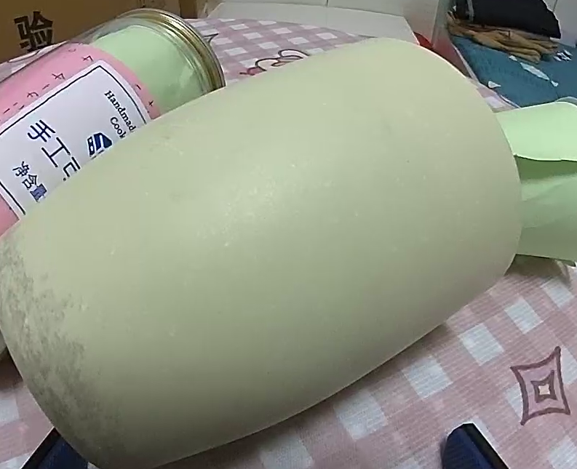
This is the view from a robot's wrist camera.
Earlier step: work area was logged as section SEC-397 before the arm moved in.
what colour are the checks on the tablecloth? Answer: The checks are pink and white.
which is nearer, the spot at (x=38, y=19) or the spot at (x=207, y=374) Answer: The spot at (x=207, y=374).
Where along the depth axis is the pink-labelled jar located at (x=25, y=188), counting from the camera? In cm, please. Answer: 9.9 cm.
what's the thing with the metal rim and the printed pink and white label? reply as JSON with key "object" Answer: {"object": "jar"}
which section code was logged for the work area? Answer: The work area was logged as SEC-397.
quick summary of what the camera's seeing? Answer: A close-up of a large, pale, smooth cylindrical object lying on a checked tablecloth, with a few other items around it.
